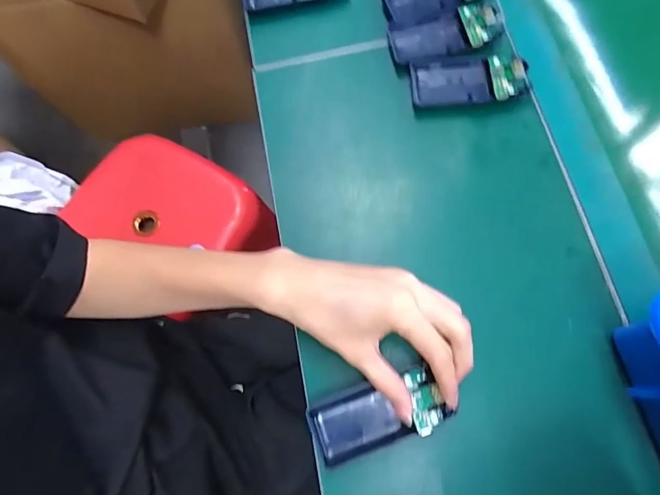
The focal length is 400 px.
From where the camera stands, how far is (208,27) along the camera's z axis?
985mm

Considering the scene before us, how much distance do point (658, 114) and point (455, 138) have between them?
6.978ft

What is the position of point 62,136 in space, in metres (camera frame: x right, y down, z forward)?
(-1.368, -0.565, 2.174)

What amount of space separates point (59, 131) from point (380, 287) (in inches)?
96.28

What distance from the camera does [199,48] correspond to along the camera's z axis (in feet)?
3.40

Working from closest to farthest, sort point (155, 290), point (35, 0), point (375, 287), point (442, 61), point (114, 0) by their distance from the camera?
point (375, 287)
point (155, 290)
point (442, 61)
point (114, 0)
point (35, 0)

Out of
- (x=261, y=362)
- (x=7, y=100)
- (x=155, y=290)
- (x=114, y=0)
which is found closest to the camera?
(x=155, y=290)

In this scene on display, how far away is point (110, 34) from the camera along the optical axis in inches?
41.00

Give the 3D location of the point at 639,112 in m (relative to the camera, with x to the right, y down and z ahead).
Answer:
(1.581, -0.687, 1.931)

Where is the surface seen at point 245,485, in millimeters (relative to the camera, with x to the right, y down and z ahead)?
(-81, 234, 384)

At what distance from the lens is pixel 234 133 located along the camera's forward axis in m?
1.23

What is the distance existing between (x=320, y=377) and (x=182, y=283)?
12.8 centimetres

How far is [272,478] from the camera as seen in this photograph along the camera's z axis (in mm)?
388

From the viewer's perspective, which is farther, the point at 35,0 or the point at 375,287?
the point at 35,0

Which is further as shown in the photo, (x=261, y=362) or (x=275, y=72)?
(x=261, y=362)

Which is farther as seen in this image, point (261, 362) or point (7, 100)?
point (7, 100)

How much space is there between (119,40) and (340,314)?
3.639 ft

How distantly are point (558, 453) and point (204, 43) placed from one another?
1.10 metres

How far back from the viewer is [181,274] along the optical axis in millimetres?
314

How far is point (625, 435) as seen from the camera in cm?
25.9

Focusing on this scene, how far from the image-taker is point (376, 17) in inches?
16.18

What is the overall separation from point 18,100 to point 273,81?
7.466 ft

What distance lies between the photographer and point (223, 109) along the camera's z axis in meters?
1.18
